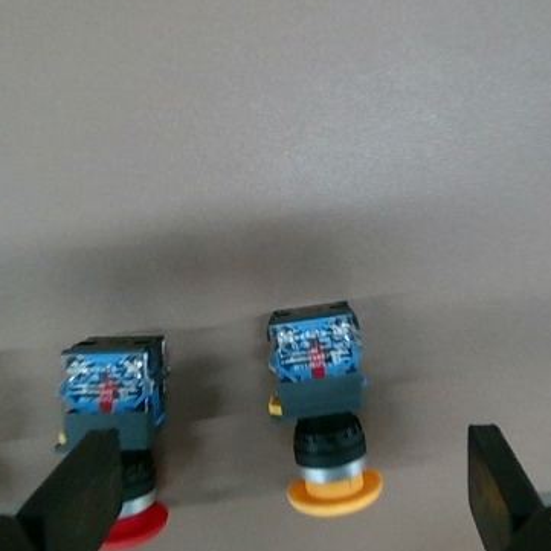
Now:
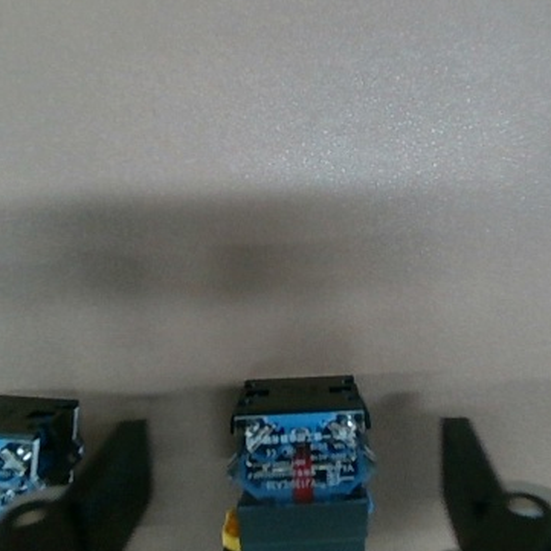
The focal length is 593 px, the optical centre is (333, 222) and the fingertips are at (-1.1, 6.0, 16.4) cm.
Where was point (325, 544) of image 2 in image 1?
[336, 402]
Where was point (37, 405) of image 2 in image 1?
[138, 338]
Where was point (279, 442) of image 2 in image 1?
[299, 339]
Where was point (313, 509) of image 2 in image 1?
[326, 381]
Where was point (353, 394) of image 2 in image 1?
[346, 309]
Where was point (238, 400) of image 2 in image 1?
[270, 319]
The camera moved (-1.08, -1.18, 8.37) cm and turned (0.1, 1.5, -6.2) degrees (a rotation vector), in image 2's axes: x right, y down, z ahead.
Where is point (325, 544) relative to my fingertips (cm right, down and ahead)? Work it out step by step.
In image 1: (336, 402)
Lens distortion: small
With the camera's turn undone = (336, 402) rotated by (-0.1, -1.5, 6.2) degrees = (301, 402)
Shift in y = 402 - 544 = -142 px
Pixels from centre = 402 - 222 = 180 px
Depth = (focal length * move down - pixels from centre * move ahead) / shift = (593 * (-1.18) - 180 * 8.37) / (-142) = (-699.74 - 1506.6) / (-142) = -2206.34 / (-142) = 15.5 cm
Right of the camera = (x - centre x) * depth / focal length = (325 - 333) * 15.5 / 593 = -0.2 cm
Down from the camera = (y - centre y) * depth / focal length = (544 - 222) * 15.5 / 593 = 8.4 cm
Offset = (right, down, depth) - fingertips = (-0.2, 8.4, 15.5) - (-1.1, 6.0, 16.4) = (0.9, 2.4, -0.9) cm
Would closing now pinch that exact spot? no
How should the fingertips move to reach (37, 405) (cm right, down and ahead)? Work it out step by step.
In image 1: (138, 338)
Lens distortion: small
With the camera's turn undone = (138, 338) rotated by (-0.1, -1.5, 6.2) degrees = (109, 317)
Shift in y = 317 - 405 = -88 px
Pixels from centre = 317 - 222 = 95 px
Depth = (focal length * move down - pixels from centre * move ahead) / shift = (593 * (-1.18) - 95 * 8.37) / (-88) = (-699.74 - 795.15) / (-88) = -1494.89 / (-88) = 17.0 cm
Right of the camera = (x - centre x) * depth / focal length = (37 - 333) * 17.0 / 593 = -8.5 cm
Down from the camera = (y - centre y) * depth / focal length = (405 - 222) * 17.0 / 593 = 5.2 cm
Offset = (right, down, depth) - fingertips = (-8.5, 5.2, 17.0) - (-1.1, 6.0, 16.4) = (-7.4, -0.8, 0.6) cm
Would closing now pinch that exact spot? no
